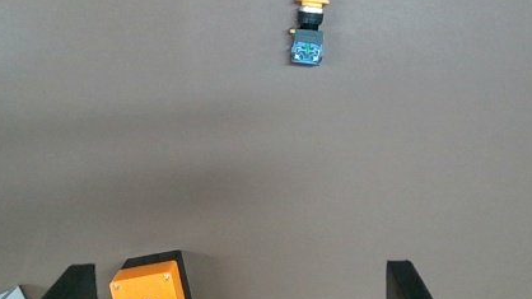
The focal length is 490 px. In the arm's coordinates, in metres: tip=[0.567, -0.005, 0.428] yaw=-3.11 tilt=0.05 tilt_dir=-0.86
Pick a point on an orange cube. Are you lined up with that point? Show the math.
Orange cube: pixel (148, 298)
Where the gripper would land: (272, 113)
Error right in the picture: about -0.141 m
Error up in the picture: about -0.201 m
Picture right, in the arm's axes = (cos(yaw), sin(yaw)) = (cos(-3.11), sin(-3.11)) = (-1.000, -0.032)
Picture up, in the arm's axes = (-sin(yaw), cos(yaw)) = (0.032, -1.000)
Move = error right * picture right + error up * picture up = -0.141 * (-1.000, -0.032) + (-0.201) * (0.032, -1.000) = (0.135, 0.206) m
Target = tip + move = (0.567, -0.005) + (0.135, 0.206) = (0.702, 0.201) m
Length of the move = sqrt(0.135^2 + 0.206^2) = 0.246 m
Lined up (within 0.02 m)? 0.246 >= 0.02, so no
